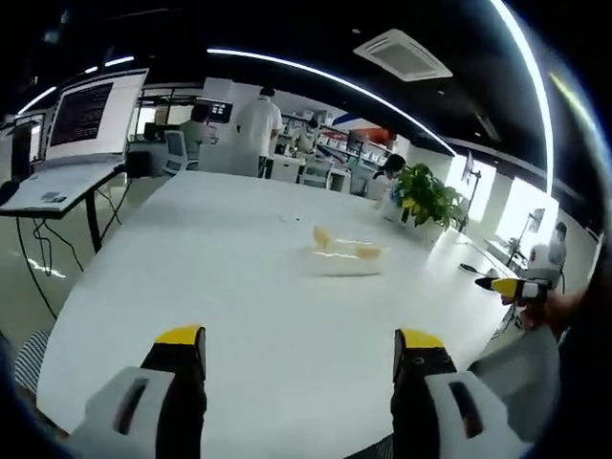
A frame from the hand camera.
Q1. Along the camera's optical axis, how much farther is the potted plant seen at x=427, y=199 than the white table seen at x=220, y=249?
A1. 0.329 m

